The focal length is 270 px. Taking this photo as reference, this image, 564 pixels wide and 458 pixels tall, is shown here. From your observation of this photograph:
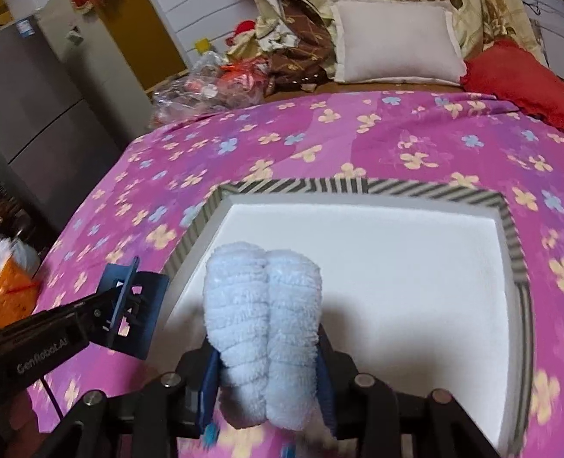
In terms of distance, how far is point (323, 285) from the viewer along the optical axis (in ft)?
0.745

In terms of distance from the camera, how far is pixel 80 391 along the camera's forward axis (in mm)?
210

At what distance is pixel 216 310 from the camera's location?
9.4 centimetres

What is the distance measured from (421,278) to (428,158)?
191 millimetres

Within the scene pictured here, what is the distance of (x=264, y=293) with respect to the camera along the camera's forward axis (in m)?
0.095

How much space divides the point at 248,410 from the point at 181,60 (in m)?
1.354

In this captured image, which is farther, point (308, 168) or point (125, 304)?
point (308, 168)

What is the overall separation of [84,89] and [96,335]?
1828mm

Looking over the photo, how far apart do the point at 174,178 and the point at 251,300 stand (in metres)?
0.463

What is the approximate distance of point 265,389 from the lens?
0.084 metres

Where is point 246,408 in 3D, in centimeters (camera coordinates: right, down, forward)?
(-1.2, 6.7, 8.2)

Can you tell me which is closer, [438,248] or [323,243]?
[438,248]

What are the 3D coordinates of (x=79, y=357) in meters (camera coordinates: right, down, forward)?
(-0.275, 0.166, 0.250)

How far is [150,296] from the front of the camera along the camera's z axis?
0.164m

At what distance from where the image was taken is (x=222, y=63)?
2.665 ft

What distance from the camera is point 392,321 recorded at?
0.185 meters

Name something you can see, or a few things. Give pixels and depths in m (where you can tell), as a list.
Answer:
- fluffy light-blue scrunchie (264, 321): 0.091 m
- box (509, 225)
- grey fridge (29, 117)
- orange basket (7, 290)

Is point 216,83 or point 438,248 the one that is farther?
point 216,83
